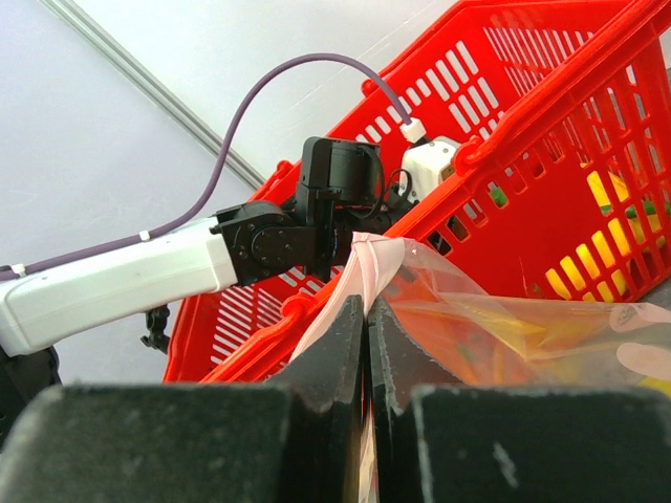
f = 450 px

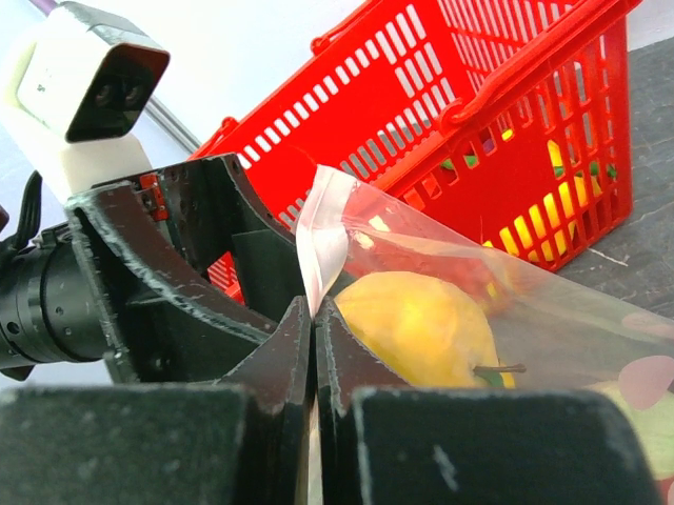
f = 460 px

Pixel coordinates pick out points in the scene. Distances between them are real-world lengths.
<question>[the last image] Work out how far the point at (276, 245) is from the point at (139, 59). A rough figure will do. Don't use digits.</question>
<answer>Ten centimetres.</answer>
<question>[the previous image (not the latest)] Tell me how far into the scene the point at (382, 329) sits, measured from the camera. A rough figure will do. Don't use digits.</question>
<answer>Eleven centimetres.</answer>
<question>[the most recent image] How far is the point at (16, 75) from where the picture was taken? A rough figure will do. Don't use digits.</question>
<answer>Sixteen centimetres.</answer>
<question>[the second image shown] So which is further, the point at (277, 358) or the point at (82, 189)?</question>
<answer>The point at (82, 189).</answer>
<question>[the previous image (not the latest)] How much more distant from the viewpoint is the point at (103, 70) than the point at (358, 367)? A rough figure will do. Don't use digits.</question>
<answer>Eighty-four centimetres.</answer>
